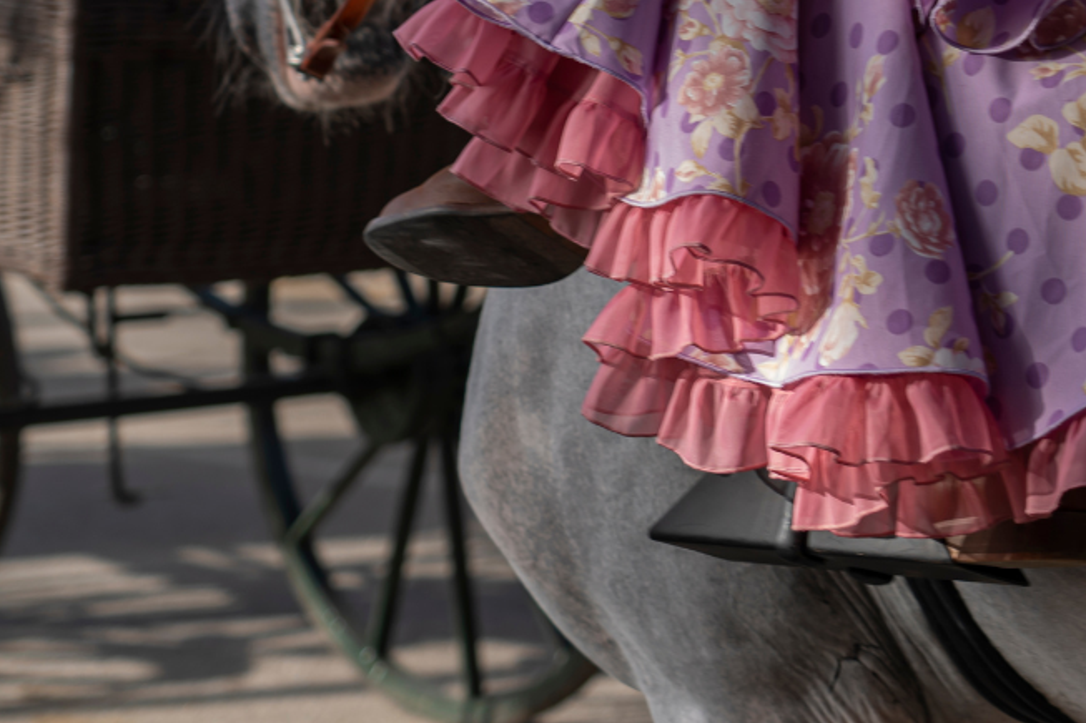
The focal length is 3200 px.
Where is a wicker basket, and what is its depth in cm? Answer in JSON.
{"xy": [133, 133], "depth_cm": 372.9}
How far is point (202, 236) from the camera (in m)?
3.785
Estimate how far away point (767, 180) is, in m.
2.345
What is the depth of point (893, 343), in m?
2.321
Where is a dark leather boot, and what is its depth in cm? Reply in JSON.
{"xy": [469, 238], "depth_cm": 255.0}
